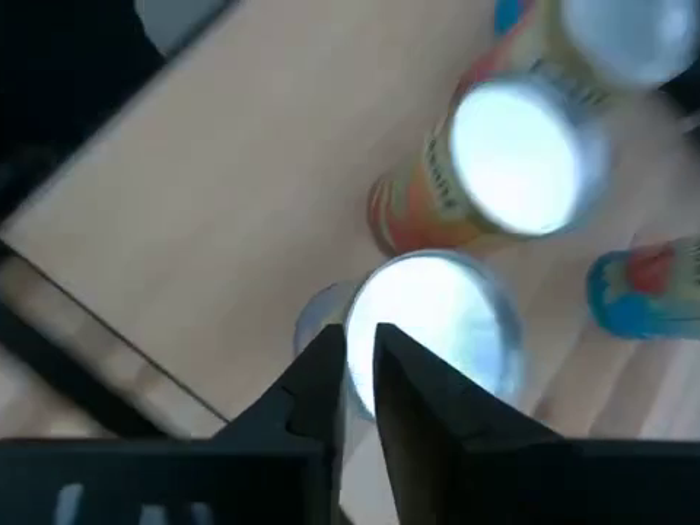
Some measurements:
lateral delta fingertips to the can at x=684, y=289
(in centimetres)
20.5 right
depth from camera for the can at x=684, y=289
(in centimetres)
27.1
